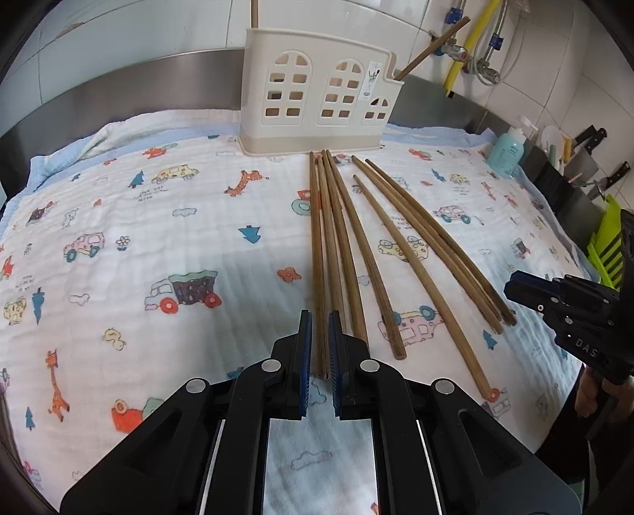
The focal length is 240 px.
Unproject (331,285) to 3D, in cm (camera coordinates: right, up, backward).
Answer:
(0.8, -1.9, -16.2)

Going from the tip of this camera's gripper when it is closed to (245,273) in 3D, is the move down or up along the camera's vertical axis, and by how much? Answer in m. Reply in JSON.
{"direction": "up", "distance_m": 0.023}

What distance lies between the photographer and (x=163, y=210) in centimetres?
17.4

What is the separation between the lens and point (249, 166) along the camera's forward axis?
0.762 ft

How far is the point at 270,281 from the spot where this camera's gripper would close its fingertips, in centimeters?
4.5

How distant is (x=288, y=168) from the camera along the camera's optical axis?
0.24 metres

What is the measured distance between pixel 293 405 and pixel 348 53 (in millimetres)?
275

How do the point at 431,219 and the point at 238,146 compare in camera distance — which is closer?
the point at 431,219

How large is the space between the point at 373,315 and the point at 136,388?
15.4 cm

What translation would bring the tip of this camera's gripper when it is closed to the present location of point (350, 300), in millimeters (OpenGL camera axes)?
(21, 6, -27)

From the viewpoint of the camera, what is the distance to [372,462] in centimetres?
9.5

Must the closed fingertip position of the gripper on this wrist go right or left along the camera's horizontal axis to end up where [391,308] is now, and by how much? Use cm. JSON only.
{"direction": "right", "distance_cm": 4.8}

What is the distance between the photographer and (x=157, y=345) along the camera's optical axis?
4.42 inches

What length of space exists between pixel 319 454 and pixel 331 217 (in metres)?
0.17

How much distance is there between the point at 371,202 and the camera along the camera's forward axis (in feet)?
0.74

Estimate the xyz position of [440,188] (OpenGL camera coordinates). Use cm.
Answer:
(15.8, 8.9, -28.4)

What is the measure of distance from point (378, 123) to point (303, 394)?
31.5 centimetres

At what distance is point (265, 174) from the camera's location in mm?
228

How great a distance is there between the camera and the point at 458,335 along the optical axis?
0.493ft

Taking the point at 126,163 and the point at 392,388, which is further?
the point at 126,163

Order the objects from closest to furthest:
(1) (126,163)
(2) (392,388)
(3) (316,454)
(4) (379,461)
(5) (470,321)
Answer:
1. (4) (379,461)
2. (2) (392,388)
3. (3) (316,454)
4. (5) (470,321)
5. (1) (126,163)

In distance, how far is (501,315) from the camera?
17.3 centimetres

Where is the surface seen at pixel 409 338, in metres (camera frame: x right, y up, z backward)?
(0.059, -0.054, -0.147)

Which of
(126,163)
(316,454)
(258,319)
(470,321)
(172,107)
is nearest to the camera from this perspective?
(316,454)

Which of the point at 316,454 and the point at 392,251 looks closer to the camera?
the point at 316,454

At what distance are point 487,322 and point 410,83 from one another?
0.43 meters

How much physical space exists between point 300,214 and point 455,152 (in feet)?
1.29
